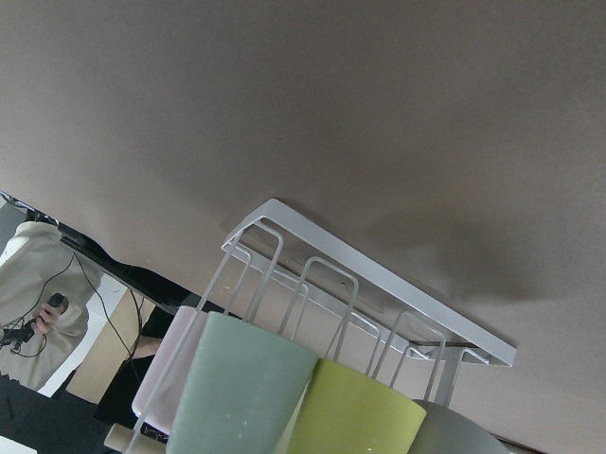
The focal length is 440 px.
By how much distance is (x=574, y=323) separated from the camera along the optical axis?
0.267 meters

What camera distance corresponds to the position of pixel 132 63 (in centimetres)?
22.4

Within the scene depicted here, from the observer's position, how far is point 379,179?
22.1 centimetres

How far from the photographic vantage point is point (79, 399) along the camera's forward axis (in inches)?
46.12

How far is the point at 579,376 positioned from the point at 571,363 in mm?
28

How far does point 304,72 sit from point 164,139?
14.0cm

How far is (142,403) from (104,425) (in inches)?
41.01

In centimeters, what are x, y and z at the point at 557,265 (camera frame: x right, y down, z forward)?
(12.8, 1.8, 22.1)

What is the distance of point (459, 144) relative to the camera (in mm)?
177

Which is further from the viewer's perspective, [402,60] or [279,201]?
[279,201]

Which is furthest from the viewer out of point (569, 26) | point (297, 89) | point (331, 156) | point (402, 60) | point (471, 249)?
point (471, 249)

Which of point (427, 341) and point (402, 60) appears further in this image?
point (427, 341)

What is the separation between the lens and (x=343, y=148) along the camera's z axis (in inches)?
8.31

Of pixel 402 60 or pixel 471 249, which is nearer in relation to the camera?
pixel 402 60

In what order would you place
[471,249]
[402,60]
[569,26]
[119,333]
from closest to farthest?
[569,26], [402,60], [471,249], [119,333]

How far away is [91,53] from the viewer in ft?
0.763

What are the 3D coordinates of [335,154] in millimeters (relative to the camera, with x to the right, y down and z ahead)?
(16, -37, 218)

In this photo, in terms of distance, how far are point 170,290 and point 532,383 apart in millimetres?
586

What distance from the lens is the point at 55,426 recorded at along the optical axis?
1134 mm

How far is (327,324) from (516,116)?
424 millimetres

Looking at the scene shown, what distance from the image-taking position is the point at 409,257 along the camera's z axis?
0.929 feet

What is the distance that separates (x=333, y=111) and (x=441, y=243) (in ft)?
0.350

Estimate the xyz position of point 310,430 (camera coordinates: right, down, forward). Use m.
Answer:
(0.004, 0.118, 0.258)
